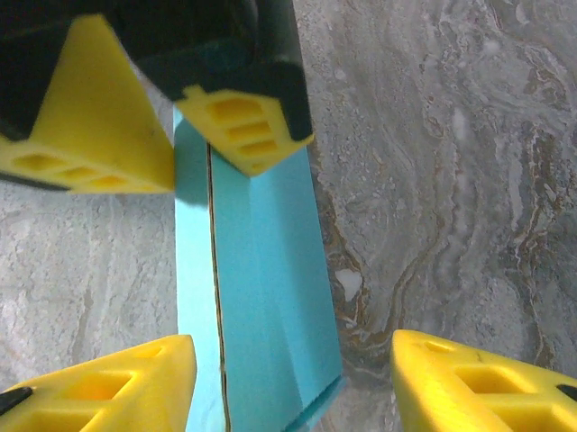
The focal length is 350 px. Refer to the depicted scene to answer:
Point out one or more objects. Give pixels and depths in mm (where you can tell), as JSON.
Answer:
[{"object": "table", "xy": [451, 180], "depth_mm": 289}, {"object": "box", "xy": [262, 271]}]

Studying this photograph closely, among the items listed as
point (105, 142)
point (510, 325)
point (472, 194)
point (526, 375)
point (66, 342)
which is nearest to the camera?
point (526, 375)

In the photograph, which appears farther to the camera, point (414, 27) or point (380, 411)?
point (414, 27)

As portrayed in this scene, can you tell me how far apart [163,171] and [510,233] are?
276 mm

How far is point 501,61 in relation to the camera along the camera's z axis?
13.66 inches

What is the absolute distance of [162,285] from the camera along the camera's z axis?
22.4cm

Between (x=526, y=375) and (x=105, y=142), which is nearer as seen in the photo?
(x=526, y=375)

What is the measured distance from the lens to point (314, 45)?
31.1 centimetres

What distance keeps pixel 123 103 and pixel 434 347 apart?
10.7cm

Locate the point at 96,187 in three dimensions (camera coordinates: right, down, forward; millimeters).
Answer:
(-57, -9, 104)

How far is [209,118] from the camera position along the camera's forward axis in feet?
0.240

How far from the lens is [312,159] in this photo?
27.4 centimetres

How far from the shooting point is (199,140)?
12.1 cm

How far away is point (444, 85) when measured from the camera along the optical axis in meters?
0.323

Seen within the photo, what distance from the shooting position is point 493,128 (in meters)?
0.316

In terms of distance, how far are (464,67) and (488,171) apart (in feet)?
0.362

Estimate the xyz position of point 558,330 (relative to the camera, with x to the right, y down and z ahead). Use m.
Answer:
(0.201, 0.086, 0.261)

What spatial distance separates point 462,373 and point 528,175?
0.300 m
